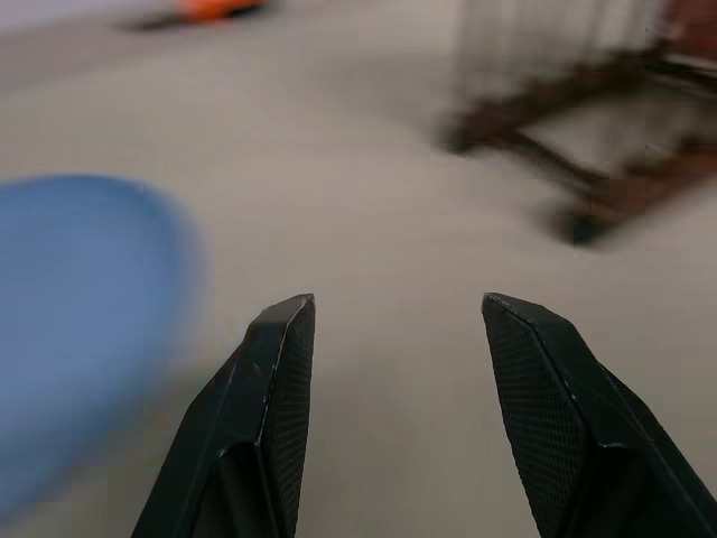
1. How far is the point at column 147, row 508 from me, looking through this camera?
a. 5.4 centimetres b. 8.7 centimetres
a
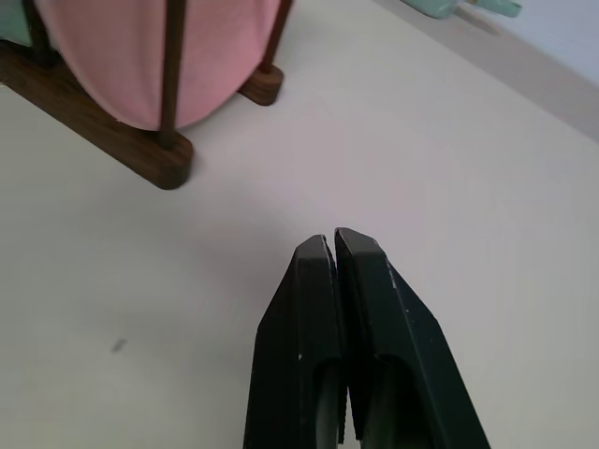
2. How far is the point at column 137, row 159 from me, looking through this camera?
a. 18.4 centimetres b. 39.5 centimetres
a
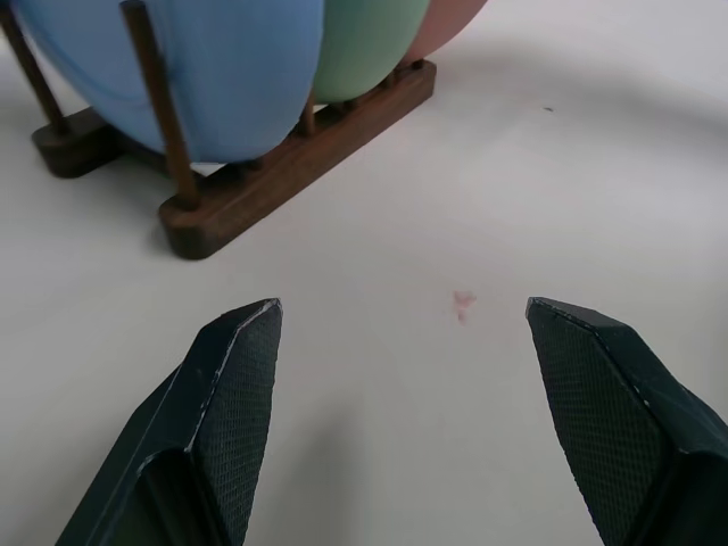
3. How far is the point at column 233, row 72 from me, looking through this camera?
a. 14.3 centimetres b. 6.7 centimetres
a
